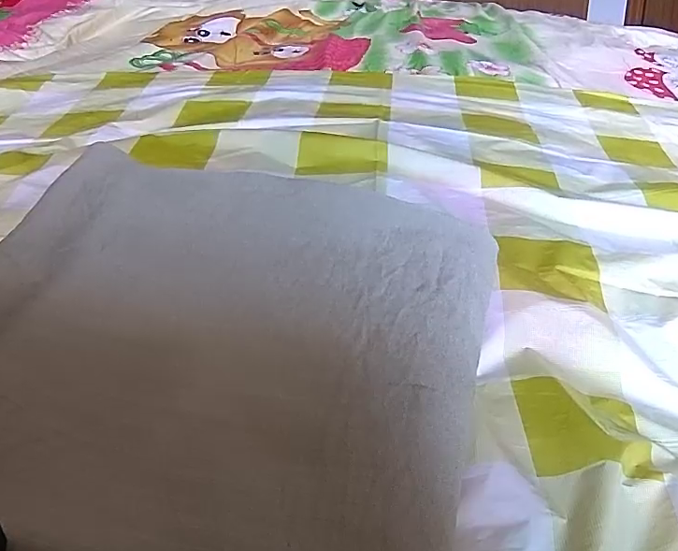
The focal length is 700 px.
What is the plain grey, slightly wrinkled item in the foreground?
It is a piece of grey fabric, possibly a folded cloth or garment.

Depth of pixel 269,243 minus depth of pixel 292,453?
Along the depth axis, pixel 269,243 lies beyond pixel 292,453 by 9.0cm.

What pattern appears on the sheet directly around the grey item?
It has a checked pattern of yellow-green and white squares.

If I'm looking through this camera, how far away is pixel 638,380?
The distance from the camera to pixel 638,380 is 27.9cm.

How much farther from the viewer is pixel 102,196 than pixel 311,503?
Measured from the camera, pixel 102,196 sits behind pixel 311,503 by 11.3cm.

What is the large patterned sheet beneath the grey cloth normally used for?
It is normally used to cover a surface such as a bed or a table.

Which of these is closer to the viewer: the spot near 212,363 or pixel 211,27?
Of the two, the spot near 212,363 and pixel 211,27, the one nearest the camera is the spot near 212,363.

